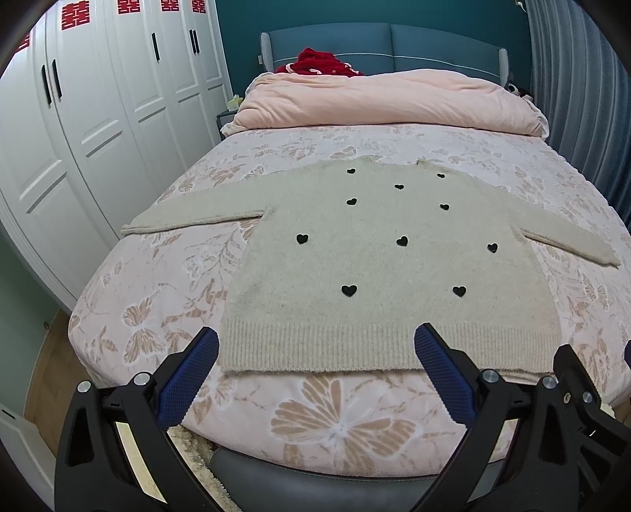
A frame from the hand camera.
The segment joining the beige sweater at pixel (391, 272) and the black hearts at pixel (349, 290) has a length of 6.8 centimetres.
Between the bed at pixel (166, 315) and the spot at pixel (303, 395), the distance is 23.6 centimetres.
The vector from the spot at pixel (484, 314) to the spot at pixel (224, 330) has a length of 34.5 centimetres.
